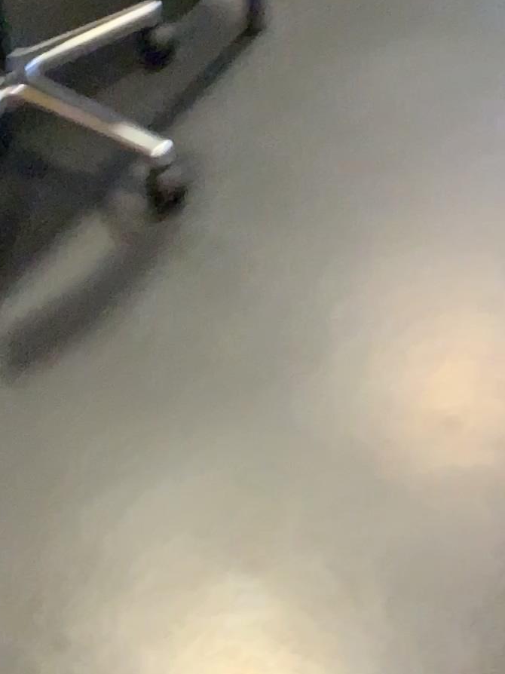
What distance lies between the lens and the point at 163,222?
1755 millimetres

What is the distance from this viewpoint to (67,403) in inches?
60.8

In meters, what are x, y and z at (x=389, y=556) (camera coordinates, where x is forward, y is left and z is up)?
(1.40, -0.16, -0.25)

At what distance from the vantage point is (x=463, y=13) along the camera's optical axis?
6.82 feet

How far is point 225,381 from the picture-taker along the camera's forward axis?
61.6 inches

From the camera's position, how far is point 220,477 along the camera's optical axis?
57.9 inches

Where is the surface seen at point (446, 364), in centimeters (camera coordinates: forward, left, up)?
(158, -25, -4)

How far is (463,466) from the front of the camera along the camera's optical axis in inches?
58.4

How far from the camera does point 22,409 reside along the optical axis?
1.54 m

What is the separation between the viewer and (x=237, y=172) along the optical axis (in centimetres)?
183

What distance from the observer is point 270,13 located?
2087 mm
